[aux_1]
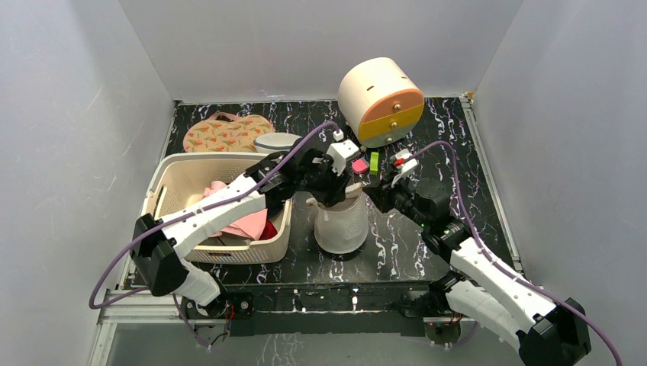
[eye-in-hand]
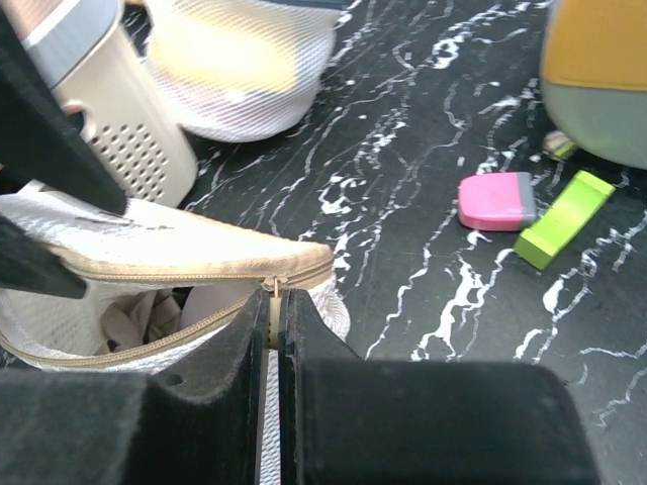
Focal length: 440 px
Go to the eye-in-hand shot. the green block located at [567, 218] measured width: 3 centimetres.
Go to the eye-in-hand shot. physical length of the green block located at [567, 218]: 8 centimetres.
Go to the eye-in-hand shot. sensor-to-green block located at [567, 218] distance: 32 centimetres.
